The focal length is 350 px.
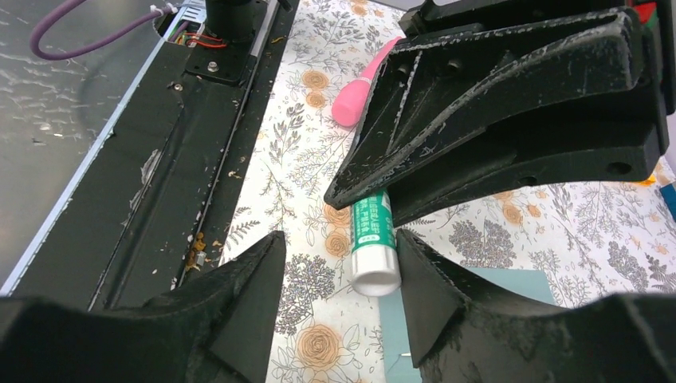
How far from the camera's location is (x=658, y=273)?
1.547 feet

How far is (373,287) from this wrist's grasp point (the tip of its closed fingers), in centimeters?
2.7

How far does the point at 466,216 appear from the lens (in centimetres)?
44.0

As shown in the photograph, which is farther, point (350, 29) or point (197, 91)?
point (350, 29)

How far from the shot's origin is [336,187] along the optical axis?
0.16 m

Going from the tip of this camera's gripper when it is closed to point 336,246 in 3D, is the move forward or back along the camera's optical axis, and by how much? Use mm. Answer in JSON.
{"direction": "forward", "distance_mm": 226}

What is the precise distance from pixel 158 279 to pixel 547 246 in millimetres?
456

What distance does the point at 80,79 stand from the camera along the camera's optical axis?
0.40 meters

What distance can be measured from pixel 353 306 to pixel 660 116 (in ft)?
0.94

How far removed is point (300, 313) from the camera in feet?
1.09

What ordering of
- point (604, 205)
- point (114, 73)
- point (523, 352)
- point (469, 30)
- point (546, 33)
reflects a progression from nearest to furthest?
point (523, 352)
point (546, 33)
point (469, 30)
point (114, 73)
point (604, 205)

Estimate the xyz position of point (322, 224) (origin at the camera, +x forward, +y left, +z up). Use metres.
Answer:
(0.385, 0.021, -0.032)

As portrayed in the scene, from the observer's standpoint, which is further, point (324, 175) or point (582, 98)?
point (324, 175)

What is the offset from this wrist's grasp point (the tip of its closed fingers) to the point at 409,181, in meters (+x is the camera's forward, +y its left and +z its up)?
(0.020, -0.034, 0.025)

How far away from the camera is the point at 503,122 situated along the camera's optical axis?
0.504 ft

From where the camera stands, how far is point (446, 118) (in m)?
0.13

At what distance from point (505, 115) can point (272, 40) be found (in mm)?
481

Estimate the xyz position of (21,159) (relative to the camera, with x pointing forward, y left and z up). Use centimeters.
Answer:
(33.8, 31.7, 3.5)

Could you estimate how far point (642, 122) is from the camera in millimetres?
121

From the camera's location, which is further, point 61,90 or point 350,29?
point 350,29

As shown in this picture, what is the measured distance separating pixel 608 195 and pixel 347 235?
434 millimetres

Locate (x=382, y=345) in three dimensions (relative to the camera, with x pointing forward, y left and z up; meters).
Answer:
(0.333, -0.040, -0.146)

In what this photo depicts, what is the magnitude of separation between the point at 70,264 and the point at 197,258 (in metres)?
0.10

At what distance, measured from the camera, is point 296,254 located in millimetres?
360

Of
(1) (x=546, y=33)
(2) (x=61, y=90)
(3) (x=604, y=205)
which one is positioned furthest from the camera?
(3) (x=604, y=205)

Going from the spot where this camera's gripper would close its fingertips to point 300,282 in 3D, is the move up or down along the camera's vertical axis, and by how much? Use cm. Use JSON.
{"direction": "down", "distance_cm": 6.9}

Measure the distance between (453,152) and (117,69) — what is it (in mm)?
443
